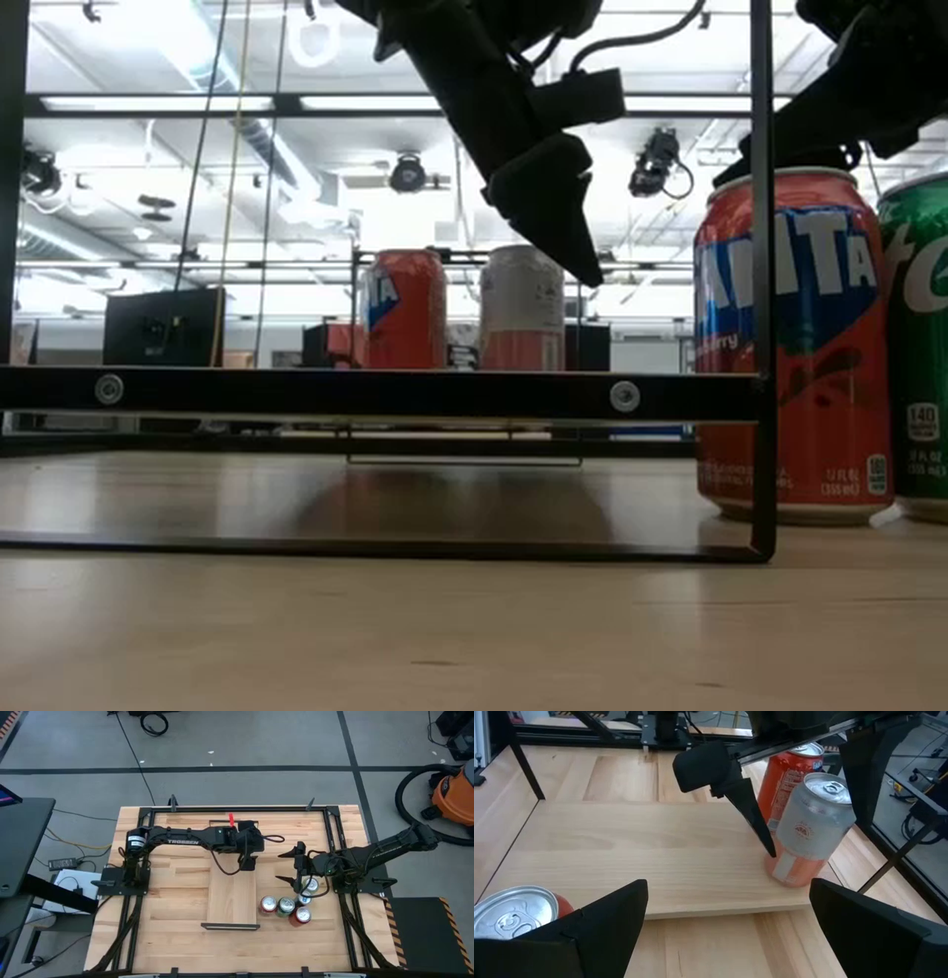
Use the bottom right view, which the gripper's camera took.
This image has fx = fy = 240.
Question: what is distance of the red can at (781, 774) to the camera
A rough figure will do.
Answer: The red can at (781, 774) lies at roughly 29 cm from the camera.

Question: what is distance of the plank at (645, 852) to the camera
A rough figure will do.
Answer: The plank at (645, 852) lies at roughly 31 cm from the camera.

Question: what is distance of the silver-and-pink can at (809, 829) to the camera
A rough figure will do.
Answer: The silver-and-pink can at (809, 829) lies at roughly 23 cm from the camera.

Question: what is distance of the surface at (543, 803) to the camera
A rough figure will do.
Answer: The surface at (543, 803) lies at roughly 35 cm from the camera.

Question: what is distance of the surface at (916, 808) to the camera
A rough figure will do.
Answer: The surface at (916, 808) lies at roughly 201 cm from the camera.

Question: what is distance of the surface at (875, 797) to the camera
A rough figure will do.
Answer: The surface at (875, 797) lies at roughly 20 cm from the camera.

